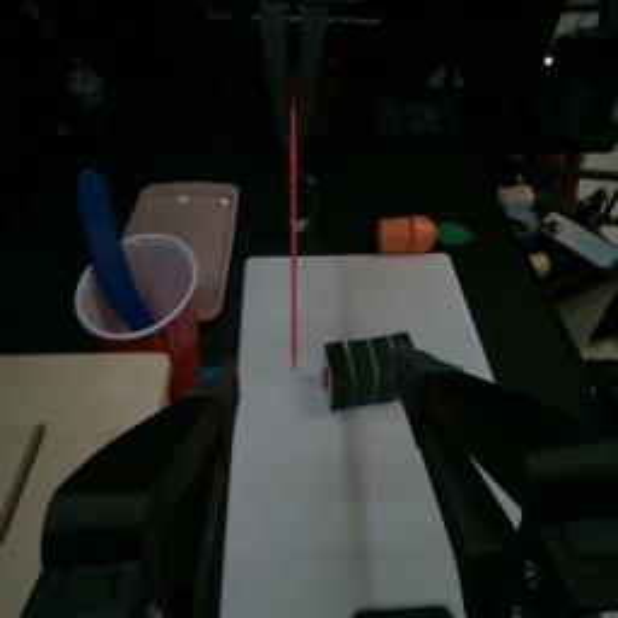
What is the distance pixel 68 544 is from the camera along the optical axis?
2.35 inches

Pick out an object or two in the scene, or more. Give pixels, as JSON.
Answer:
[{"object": "plate", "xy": [182, 213]}]
